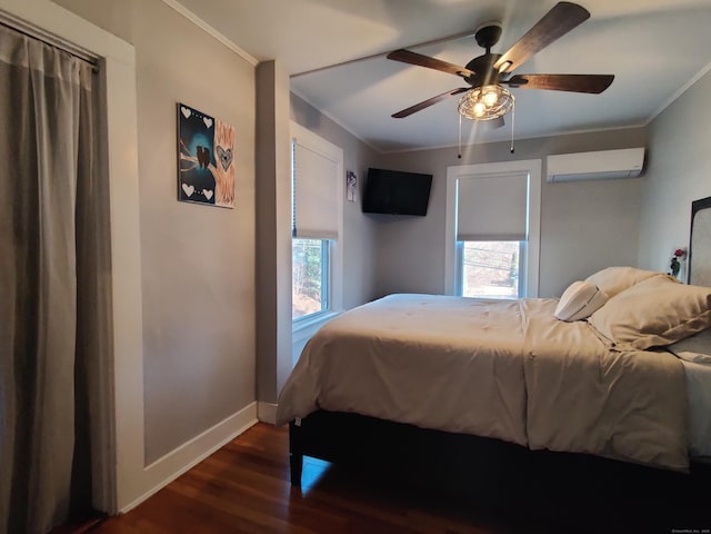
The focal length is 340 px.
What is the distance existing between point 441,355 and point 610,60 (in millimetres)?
2263

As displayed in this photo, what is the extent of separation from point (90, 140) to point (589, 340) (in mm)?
2349

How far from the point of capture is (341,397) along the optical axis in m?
1.71

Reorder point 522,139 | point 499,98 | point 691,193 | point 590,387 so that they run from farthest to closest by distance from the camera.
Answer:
point 522,139, point 691,193, point 499,98, point 590,387

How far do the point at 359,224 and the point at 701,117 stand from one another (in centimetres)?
290

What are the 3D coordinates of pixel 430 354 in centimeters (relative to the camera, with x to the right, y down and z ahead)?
(35, 40, 159)

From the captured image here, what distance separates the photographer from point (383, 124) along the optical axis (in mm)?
3453

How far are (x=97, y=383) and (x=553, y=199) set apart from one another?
4142 millimetres

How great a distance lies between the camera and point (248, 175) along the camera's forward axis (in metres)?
2.35

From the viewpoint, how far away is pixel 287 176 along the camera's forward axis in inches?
97.7

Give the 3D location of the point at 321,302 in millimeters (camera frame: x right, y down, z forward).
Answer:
(-337, 348, 3416)

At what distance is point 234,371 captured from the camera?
229 centimetres

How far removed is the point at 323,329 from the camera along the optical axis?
1831 millimetres

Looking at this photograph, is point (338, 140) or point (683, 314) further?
point (338, 140)

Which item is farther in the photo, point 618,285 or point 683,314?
point 618,285

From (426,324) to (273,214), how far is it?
1.28 m

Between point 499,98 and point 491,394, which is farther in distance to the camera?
point 499,98

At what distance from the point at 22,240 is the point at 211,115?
116 centimetres

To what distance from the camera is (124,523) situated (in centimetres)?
154

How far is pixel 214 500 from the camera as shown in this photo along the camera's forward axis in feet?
5.56

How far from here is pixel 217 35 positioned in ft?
6.68

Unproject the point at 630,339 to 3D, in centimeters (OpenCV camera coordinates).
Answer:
(114, 30, 142)

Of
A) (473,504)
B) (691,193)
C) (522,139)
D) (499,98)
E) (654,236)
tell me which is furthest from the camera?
(522,139)
